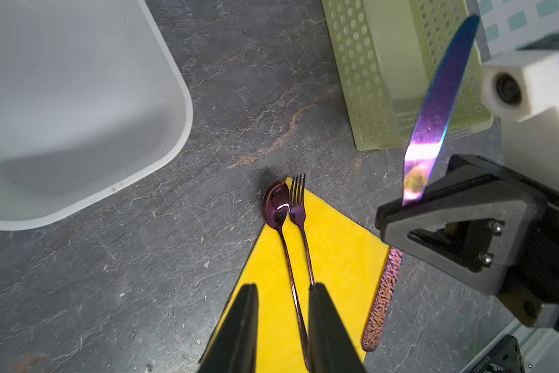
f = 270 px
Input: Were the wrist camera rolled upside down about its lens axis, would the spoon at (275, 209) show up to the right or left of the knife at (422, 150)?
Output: right
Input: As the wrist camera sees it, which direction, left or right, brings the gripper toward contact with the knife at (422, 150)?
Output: right
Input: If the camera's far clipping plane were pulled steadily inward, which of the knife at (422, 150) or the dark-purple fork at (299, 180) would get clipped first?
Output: the dark-purple fork
